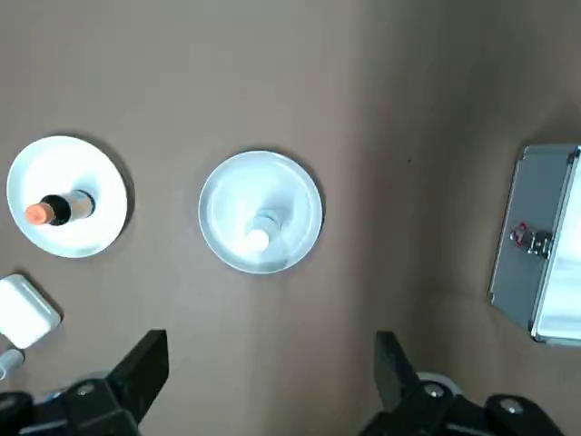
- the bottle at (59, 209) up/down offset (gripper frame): Up 2.9 cm.
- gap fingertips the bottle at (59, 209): 44.6 cm.
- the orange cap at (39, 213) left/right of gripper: Left.
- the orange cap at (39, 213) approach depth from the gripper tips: 29.3 cm.
